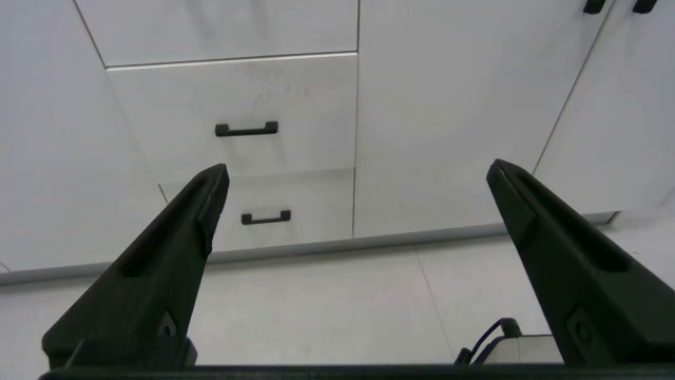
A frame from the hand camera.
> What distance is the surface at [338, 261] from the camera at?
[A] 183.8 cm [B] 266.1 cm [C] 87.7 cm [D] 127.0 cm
C
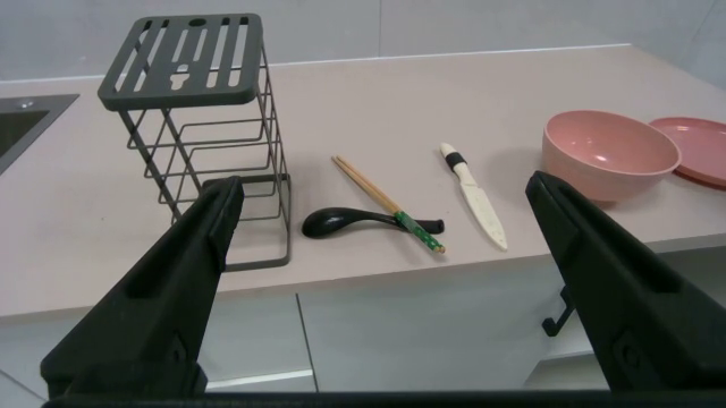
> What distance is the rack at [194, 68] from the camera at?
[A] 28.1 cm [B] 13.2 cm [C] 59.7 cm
A
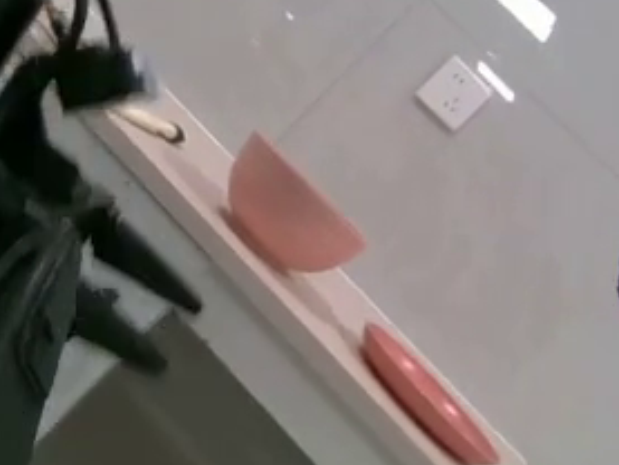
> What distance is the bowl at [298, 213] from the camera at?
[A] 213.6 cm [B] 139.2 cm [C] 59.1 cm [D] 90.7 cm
C
